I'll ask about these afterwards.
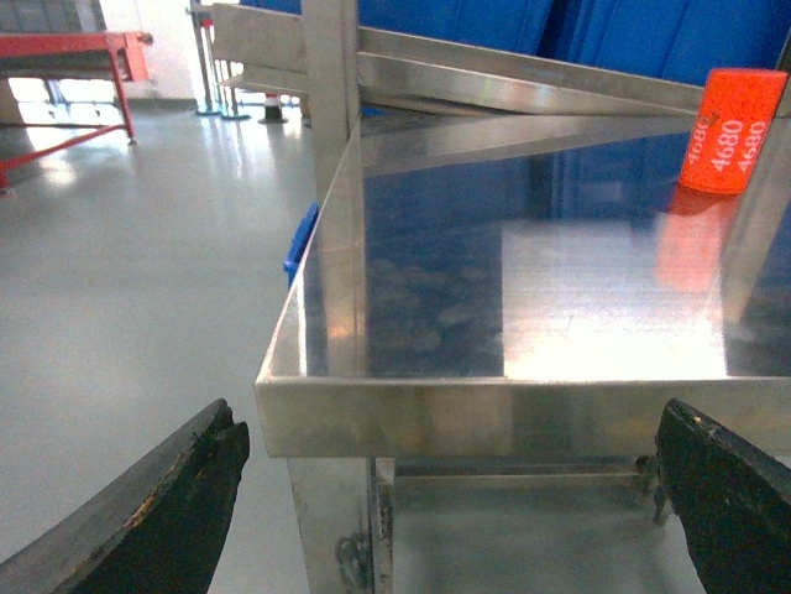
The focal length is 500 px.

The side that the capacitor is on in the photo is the right.
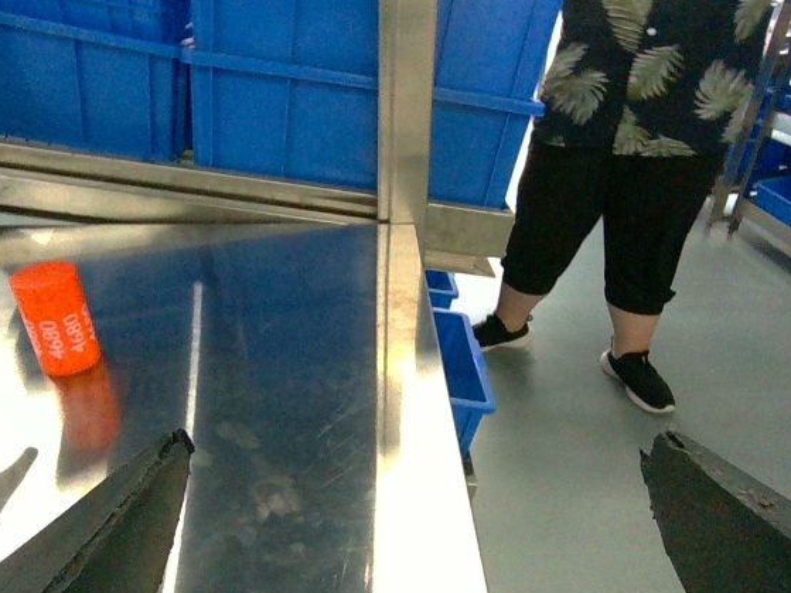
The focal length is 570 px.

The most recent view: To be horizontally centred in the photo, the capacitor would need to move right.
